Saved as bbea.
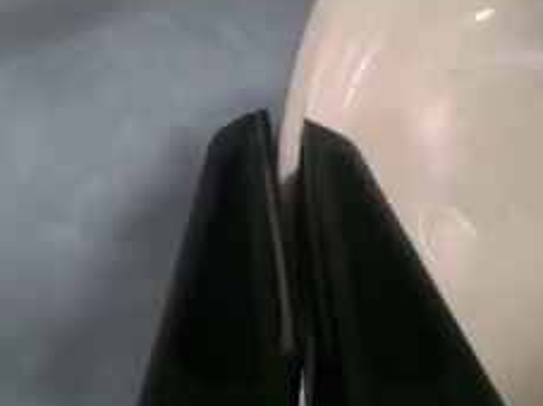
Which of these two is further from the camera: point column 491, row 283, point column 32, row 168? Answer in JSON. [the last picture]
{"value": "point column 32, row 168"}
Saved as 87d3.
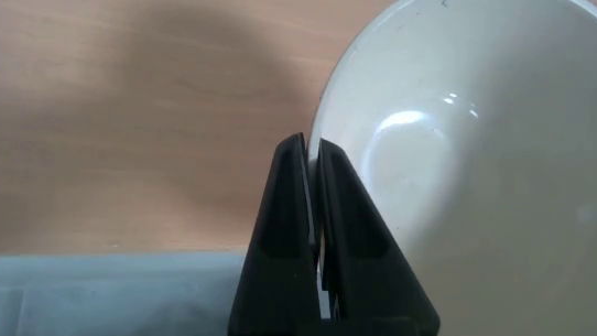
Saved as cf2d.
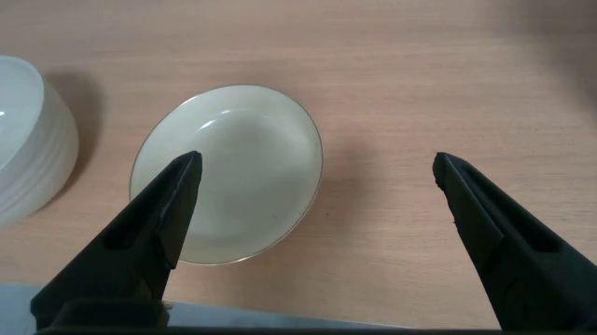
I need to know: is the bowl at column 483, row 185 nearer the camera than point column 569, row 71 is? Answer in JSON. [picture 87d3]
{"value": false}
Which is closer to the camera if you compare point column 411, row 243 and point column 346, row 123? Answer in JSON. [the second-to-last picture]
{"value": "point column 346, row 123"}
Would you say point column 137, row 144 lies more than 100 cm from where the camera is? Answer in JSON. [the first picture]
{"value": false}
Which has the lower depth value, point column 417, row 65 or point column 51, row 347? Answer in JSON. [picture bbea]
{"value": "point column 417, row 65"}
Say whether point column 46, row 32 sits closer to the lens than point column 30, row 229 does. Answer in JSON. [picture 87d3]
{"value": false}
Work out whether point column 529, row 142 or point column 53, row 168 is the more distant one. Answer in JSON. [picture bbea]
{"value": "point column 53, row 168"}
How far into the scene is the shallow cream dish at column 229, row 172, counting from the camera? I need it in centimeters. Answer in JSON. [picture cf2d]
{"value_cm": 24.4}
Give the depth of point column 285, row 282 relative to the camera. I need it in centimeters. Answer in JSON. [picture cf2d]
{"value_cm": 19.8}
